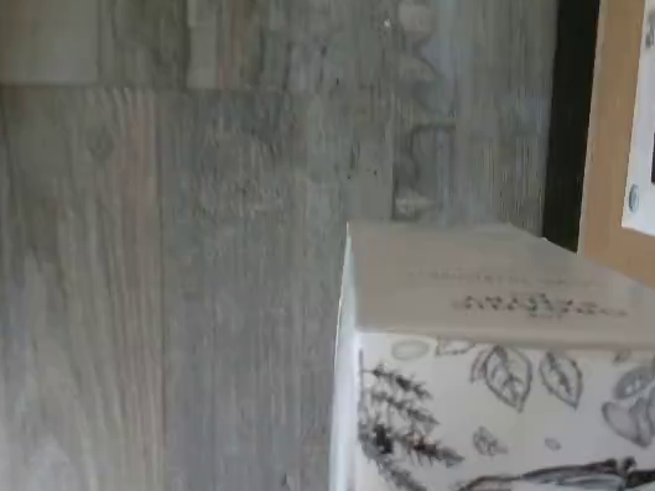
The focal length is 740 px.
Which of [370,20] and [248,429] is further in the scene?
[248,429]

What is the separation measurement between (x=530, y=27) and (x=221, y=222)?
21.9 centimetres

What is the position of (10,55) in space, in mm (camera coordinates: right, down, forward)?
(-184, -111, 436)

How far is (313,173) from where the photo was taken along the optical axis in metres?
0.456

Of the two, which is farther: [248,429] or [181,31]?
[248,429]

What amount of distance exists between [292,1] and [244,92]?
59 millimetres

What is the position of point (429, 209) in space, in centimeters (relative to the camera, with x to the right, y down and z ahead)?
(6.3, -2.2, 46.4)

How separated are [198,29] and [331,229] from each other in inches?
5.60

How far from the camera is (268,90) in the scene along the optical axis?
44.6cm

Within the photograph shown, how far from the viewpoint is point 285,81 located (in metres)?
0.446

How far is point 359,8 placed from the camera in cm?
44.3

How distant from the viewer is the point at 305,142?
45.2 centimetres

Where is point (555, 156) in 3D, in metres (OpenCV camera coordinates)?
(0.139, -0.054, 0.460)

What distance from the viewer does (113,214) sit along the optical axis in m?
0.452

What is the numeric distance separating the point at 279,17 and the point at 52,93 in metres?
0.140

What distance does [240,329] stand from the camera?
468 mm

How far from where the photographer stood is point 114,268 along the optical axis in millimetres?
457

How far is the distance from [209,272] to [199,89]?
111 millimetres

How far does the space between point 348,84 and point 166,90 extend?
4.27 inches

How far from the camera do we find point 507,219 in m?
0.468
